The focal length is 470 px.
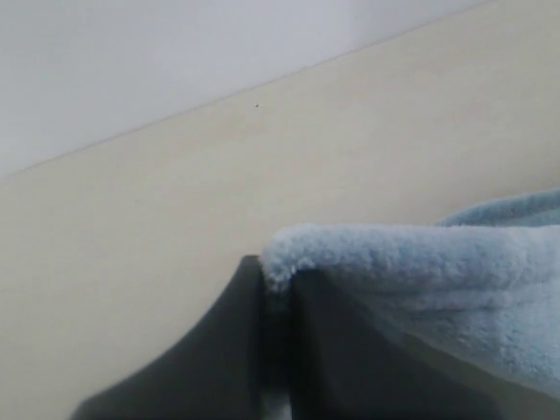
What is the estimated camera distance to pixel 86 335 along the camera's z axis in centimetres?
49.5

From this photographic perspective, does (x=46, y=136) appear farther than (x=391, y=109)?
Yes

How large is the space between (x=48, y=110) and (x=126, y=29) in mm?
175

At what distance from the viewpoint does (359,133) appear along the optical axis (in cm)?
56.2

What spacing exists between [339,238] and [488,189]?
0.388 meters

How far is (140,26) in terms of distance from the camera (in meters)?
0.596

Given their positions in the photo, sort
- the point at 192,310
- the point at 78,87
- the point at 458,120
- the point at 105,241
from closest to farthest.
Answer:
1. the point at 192,310
2. the point at 458,120
3. the point at 105,241
4. the point at 78,87

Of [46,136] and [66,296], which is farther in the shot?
[46,136]

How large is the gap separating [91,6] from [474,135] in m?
0.476

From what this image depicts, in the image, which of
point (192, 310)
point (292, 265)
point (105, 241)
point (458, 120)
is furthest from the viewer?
point (105, 241)

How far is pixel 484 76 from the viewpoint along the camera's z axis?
558 millimetres

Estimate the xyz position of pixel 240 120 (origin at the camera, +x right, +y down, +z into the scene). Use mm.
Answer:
(-55, -124, 648)

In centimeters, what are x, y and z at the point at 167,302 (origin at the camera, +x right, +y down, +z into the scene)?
(-11.7, 9.5, 49.2)

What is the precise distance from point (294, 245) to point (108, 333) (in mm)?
430

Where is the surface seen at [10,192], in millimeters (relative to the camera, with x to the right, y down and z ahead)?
(-403, -27, 704)

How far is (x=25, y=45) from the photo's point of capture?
58.9 cm

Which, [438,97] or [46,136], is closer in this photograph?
[438,97]

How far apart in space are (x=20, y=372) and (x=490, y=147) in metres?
0.535

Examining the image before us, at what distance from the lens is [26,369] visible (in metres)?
0.490

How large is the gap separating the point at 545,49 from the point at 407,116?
0.182 metres

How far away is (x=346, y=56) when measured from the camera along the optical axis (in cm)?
66.9

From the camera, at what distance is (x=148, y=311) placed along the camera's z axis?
492 millimetres

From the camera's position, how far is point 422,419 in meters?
0.052
